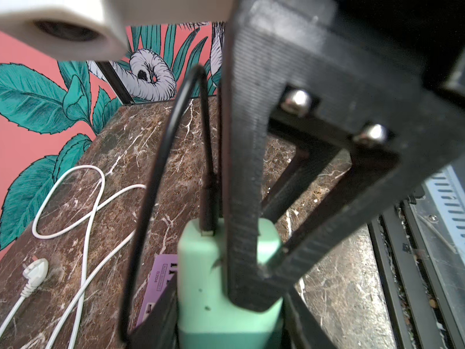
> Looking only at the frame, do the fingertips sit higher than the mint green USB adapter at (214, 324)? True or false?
true
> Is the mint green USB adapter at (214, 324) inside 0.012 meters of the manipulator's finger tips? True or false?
false
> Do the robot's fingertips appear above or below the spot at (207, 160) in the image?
below
